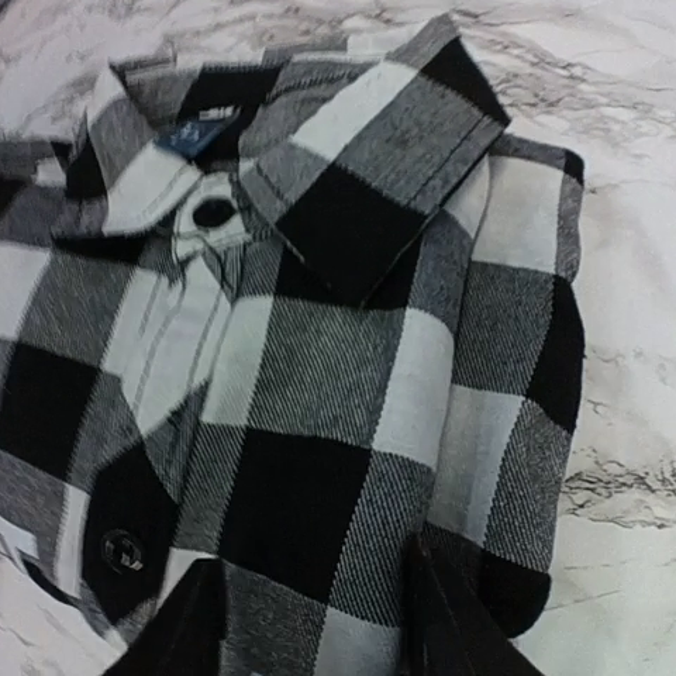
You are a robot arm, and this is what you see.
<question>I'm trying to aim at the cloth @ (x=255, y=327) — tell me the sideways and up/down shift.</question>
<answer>Left: 1.2 centimeters, up: 3.3 centimeters.</answer>
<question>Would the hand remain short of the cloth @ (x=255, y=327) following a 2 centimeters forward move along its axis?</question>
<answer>Yes.</answer>
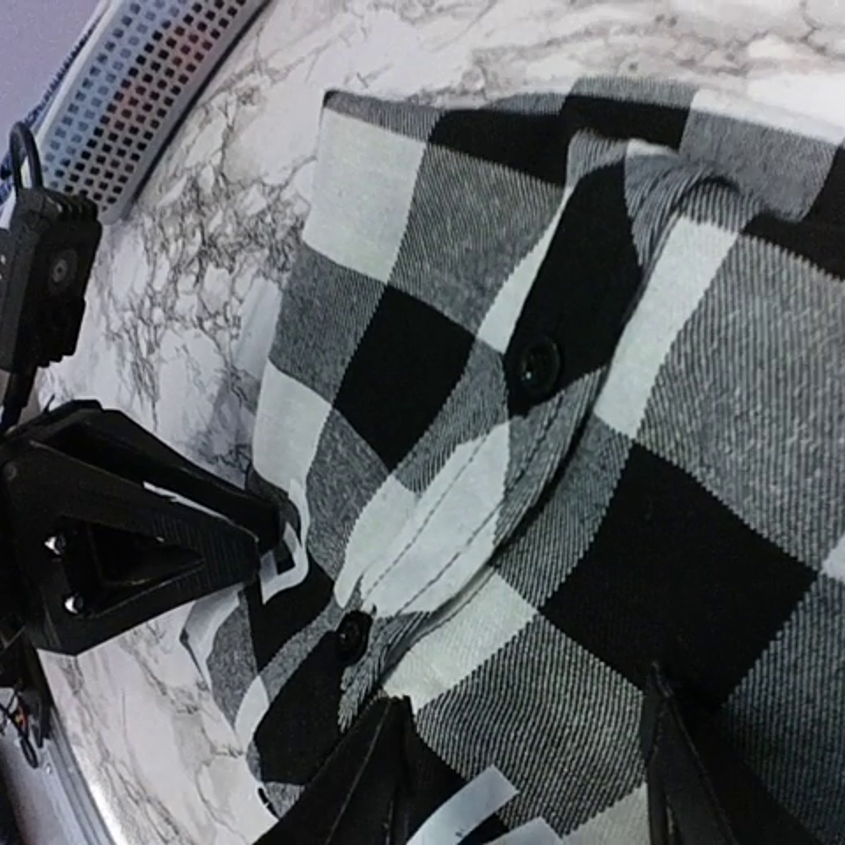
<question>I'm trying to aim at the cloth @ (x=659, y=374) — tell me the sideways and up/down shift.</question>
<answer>Right: 2.3 centimeters, up: 5.1 centimeters.</answer>
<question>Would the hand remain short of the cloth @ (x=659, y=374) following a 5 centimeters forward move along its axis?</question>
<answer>No.</answer>
